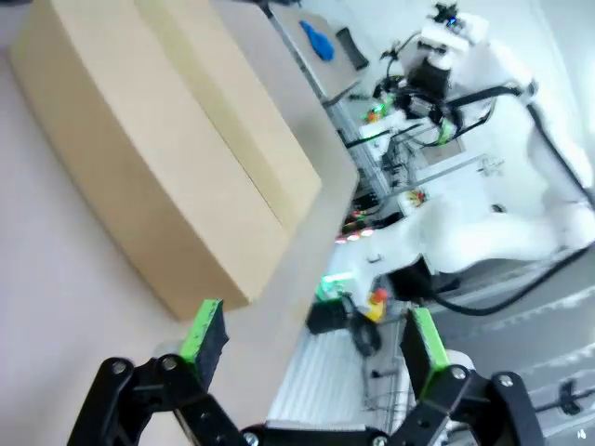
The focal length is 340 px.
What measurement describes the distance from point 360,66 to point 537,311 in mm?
2736

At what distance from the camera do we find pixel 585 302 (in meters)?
2.175

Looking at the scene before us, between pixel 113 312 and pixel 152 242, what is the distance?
0.253ft

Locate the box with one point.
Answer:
(157, 139)

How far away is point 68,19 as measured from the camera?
0.183 m

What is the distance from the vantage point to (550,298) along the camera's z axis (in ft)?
7.942

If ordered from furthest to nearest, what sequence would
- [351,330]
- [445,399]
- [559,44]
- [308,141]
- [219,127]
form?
1. [559,44]
2. [351,330]
3. [308,141]
4. [219,127]
5. [445,399]

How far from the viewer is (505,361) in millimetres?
2381

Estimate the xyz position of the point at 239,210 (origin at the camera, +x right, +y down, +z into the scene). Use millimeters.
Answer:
(-53, -16, 302)

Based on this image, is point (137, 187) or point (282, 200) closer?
point (137, 187)

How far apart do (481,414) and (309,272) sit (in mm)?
497

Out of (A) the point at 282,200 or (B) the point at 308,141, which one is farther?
(B) the point at 308,141

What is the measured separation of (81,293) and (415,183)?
195.7cm

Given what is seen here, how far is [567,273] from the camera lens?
96.66 inches

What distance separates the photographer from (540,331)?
92.39 inches

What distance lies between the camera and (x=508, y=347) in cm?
245.3

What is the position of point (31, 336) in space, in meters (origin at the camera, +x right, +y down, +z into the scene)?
(-0.210, 0.086, 0.196)

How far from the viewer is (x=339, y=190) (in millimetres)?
810
